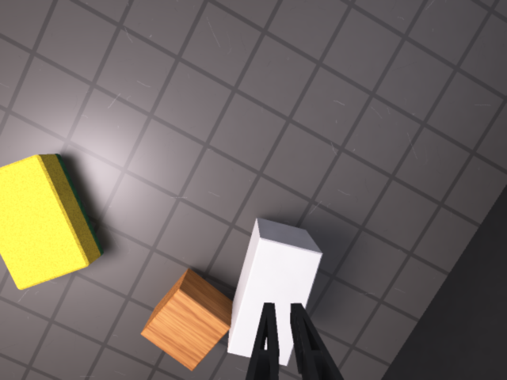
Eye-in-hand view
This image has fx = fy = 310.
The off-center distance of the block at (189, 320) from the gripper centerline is 2.7in left.
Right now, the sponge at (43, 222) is 9.9in from the gripper tips.
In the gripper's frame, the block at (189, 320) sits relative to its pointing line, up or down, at 3.8in down.
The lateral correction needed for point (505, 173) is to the right.
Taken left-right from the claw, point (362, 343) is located 4.1in right.
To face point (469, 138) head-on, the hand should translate 7.9in right and 2.4in up.
